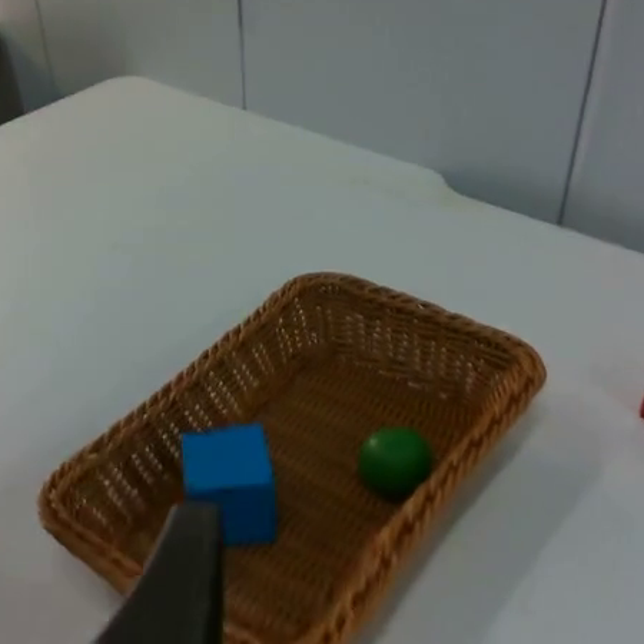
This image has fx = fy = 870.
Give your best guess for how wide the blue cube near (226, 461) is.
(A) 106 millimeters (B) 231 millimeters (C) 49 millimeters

C

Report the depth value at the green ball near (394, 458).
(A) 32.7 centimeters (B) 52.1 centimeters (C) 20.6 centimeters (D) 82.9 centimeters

B

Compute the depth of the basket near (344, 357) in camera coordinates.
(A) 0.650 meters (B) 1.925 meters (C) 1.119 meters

A

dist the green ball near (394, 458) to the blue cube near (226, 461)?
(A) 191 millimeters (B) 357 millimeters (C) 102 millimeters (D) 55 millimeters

C

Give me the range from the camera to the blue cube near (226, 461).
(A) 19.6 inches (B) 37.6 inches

A

